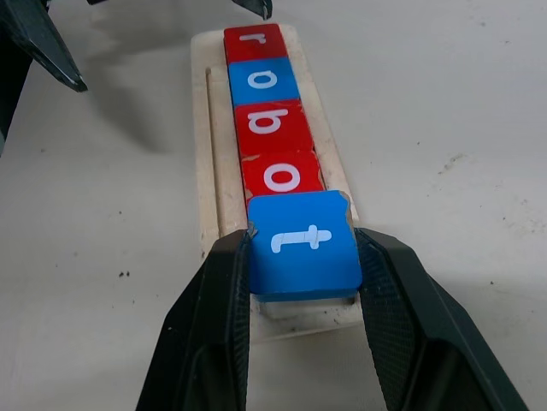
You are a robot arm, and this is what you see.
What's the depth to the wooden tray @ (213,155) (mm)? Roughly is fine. 145 mm
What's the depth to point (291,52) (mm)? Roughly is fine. 179 mm
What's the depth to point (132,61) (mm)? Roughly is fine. 187 mm
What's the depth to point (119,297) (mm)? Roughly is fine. 118 mm
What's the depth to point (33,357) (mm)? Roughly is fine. 109 mm
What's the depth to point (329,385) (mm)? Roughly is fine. 98 mm
